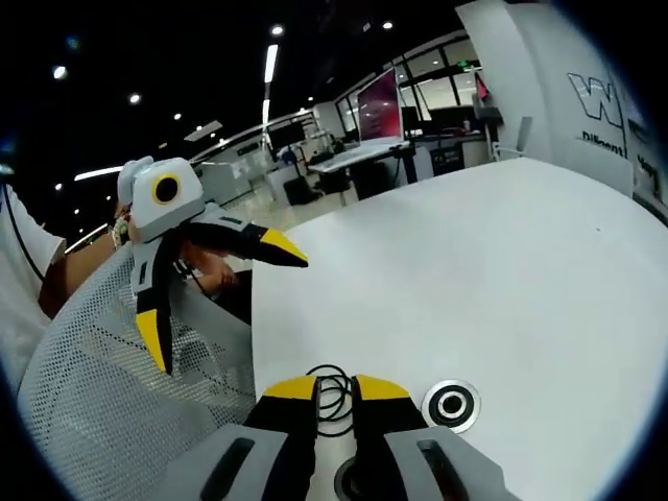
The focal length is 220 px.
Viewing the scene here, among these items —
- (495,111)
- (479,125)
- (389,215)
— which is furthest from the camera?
(479,125)

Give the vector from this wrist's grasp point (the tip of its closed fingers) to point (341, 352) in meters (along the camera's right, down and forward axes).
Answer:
(0.000, 0.019, 0.069)

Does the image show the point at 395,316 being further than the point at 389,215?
No

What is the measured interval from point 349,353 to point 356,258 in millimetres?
155

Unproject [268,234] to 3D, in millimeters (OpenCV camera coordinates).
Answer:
(-62, -28, 193)

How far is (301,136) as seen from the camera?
2.511m

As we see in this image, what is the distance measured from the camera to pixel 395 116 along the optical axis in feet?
1.645

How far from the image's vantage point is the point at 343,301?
0.827ft

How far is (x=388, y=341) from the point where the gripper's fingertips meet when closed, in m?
0.076

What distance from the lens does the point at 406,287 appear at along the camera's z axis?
23.7cm

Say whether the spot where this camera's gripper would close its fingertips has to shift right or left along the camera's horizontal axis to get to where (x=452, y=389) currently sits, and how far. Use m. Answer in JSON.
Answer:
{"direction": "right", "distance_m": 0.073}

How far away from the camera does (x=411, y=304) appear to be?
0.215 metres

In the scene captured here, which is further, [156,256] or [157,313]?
[156,256]

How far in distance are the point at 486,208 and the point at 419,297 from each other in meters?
0.256

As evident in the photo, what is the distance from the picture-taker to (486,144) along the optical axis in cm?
149.4

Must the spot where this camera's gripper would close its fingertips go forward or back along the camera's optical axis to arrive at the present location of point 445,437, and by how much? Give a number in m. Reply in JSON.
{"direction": "back", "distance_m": 0.078}

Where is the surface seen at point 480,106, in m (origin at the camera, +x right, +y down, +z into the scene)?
(1.374, -1.513, 1.374)

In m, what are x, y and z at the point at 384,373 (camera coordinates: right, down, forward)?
(0.039, 0.089, 0.164)

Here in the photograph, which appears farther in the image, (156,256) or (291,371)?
(291,371)

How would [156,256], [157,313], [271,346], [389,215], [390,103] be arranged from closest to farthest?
[157,313] → [156,256] → [271,346] → [389,215] → [390,103]

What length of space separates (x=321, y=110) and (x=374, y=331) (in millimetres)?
5028

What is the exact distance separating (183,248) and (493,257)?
36.1 centimetres

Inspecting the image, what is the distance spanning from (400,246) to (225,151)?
16.531 feet

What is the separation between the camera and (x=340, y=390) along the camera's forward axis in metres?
0.162

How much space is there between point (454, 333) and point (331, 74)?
4471 mm

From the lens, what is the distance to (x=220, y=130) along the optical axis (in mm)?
3552

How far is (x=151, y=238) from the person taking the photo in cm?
15.1
